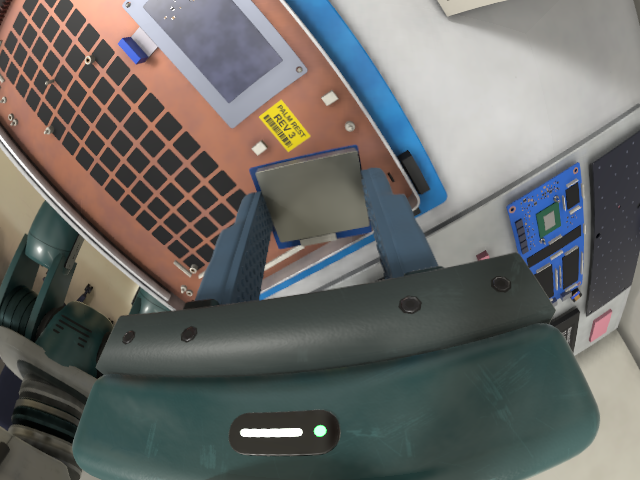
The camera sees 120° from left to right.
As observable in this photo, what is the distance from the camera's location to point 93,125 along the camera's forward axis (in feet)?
0.549

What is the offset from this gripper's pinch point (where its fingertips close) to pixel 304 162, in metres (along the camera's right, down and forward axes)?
(-0.005, -0.014, -0.014)

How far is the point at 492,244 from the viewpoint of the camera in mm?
246

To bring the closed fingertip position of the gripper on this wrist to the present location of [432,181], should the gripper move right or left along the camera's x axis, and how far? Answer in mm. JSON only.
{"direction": "right", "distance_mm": 83}

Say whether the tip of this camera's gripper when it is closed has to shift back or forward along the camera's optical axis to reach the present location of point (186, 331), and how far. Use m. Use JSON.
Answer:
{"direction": "back", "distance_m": 0.085}

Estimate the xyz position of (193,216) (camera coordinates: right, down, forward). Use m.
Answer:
(-0.096, -0.018, 0.218)

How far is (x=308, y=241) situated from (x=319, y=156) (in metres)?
0.050

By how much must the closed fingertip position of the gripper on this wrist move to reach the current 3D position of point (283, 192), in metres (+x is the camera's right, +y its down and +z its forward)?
(-0.015, -0.002, -0.004)

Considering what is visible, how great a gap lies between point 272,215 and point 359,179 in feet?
0.157

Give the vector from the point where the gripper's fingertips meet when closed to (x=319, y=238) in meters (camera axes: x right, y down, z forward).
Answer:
(0.002, 0.021, 0.016)

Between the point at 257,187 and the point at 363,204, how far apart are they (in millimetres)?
54

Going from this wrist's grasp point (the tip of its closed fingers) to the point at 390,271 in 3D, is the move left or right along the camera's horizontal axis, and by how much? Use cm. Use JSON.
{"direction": "right", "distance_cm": 2.3}

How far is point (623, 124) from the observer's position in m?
0.164

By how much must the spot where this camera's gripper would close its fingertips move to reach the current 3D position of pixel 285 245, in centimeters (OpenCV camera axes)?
(-1.7, 2.5, 2.2)

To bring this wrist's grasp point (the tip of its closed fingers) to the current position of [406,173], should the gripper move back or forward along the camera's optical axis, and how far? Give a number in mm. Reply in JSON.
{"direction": "forward", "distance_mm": 51}

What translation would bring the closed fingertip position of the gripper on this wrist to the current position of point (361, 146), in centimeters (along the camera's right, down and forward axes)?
(2.9, -3.8, 3.7)

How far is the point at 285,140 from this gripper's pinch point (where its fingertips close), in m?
0.057

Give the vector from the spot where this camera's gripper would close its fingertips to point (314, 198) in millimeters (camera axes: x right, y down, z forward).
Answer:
(0, 1, -2)

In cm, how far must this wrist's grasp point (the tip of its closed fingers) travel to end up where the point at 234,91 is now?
8.3

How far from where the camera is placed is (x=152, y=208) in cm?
21.3
